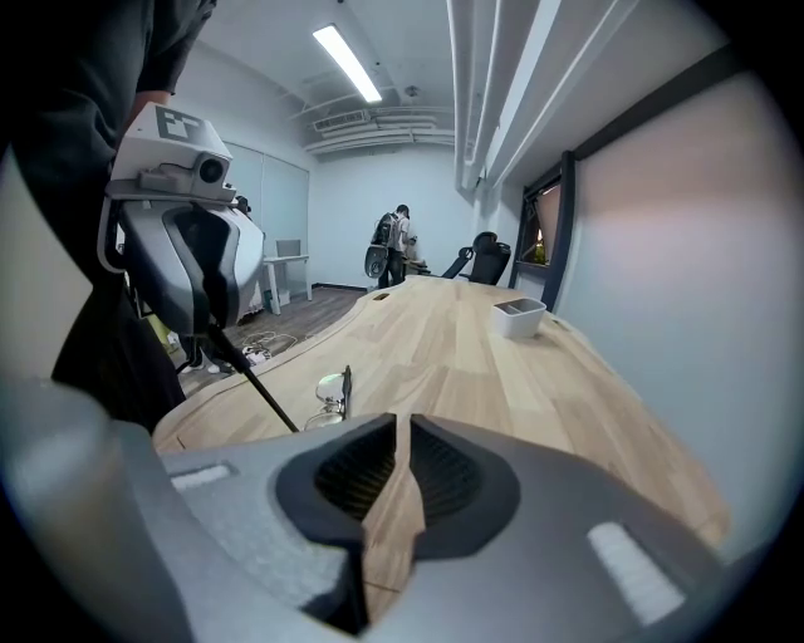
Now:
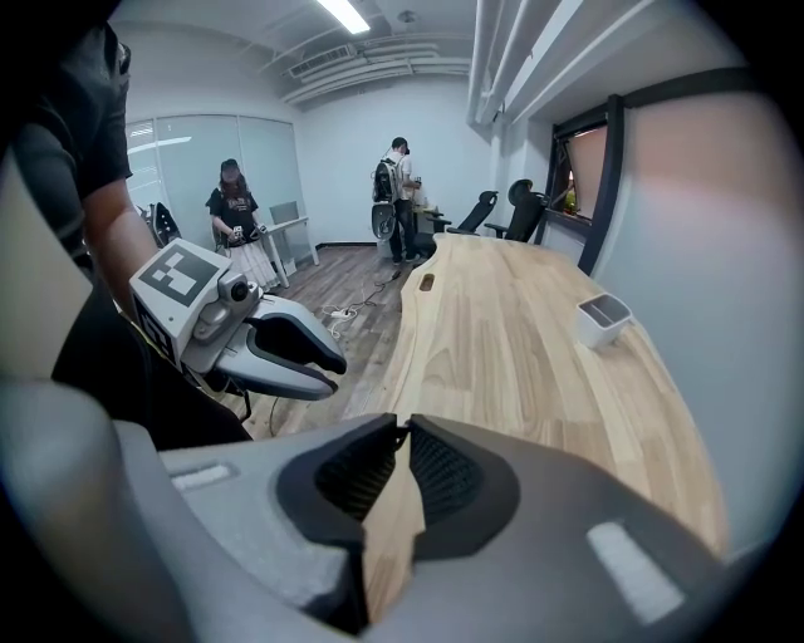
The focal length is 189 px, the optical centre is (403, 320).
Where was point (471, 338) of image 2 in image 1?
[395, 322]
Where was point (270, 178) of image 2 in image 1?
[282, 216]
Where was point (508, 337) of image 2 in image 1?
[426, 324]
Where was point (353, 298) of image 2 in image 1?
hidden
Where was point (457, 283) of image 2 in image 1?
[405, 299]
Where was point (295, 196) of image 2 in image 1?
[301, 236]
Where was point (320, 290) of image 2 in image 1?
[308, 321]
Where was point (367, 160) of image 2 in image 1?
[368, 214]
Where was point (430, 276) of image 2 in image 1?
[385, 294]
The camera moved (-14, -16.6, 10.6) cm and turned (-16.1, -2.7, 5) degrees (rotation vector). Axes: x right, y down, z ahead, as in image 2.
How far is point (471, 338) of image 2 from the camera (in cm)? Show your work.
Same point in image 1: (395, 322)
Lens distortion: small
Without the rotation = (395, 322) rotated by (16.1, 2.7, -5) degrees = (402, 268)
Disparity in y = 268 - 338 = -70 px
Pixels from centre = 268 - 320 = -52 px
Depth = (focal length × move down - pixels from centre × move ahead) / disparity = (189 × (-16.6) - (-52) × 10.6) / (-70) = (-3137.4 - (-551.2)) / (-70) = -2586.2 / (-70) = 36.9 cm
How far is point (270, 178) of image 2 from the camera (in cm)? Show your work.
Same point in image 1: (282, 216)
Lens distortion: too large to triangulate
Depth by eye ≈ 208.9 cm
